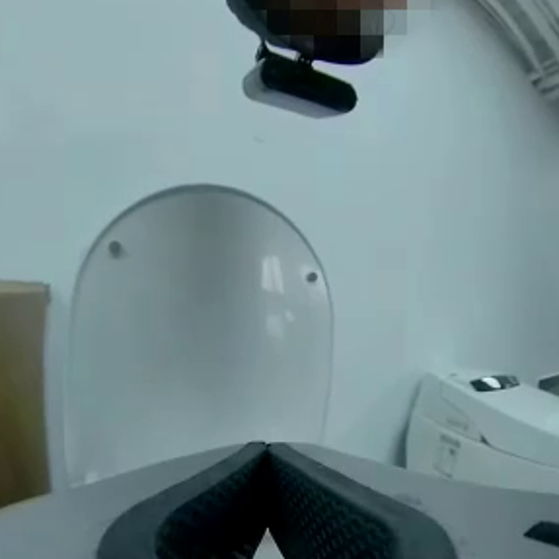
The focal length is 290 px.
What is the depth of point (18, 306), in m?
0.348
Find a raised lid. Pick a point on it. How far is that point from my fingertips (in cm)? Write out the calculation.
Where the fingertips would meet: at (277, 435), depth ~ 11.0 cm
Raised lid: at (199, 324), depth ~ 36.7 cm
Ahead = object depth - fingertip depth = 36.7 - 11.0 = 25.7 cm
Right of the fingertips ~ -8.1 cm
Down from the fingertips ~ -2.3 cm
Total distance = sqrt(ahead**2 + right**2 + down**2) = sqrt(25.7**2 + (-8.1)**2 + (-2.3)**2) = 27.0 cm
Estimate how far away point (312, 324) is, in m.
0.417
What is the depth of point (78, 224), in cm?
50.4
